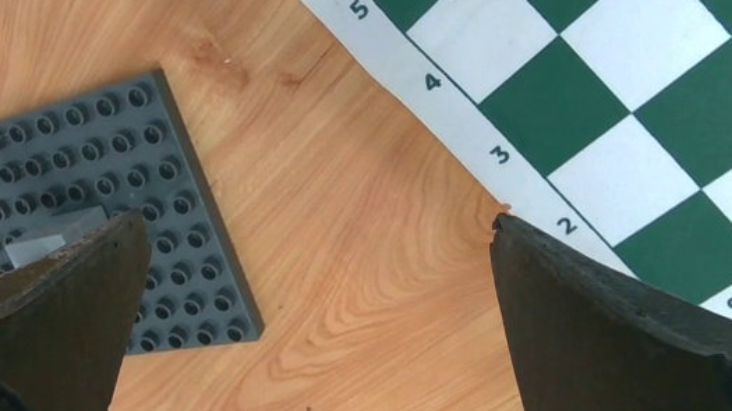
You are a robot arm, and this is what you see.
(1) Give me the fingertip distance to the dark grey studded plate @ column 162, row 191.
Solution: 12.6cm
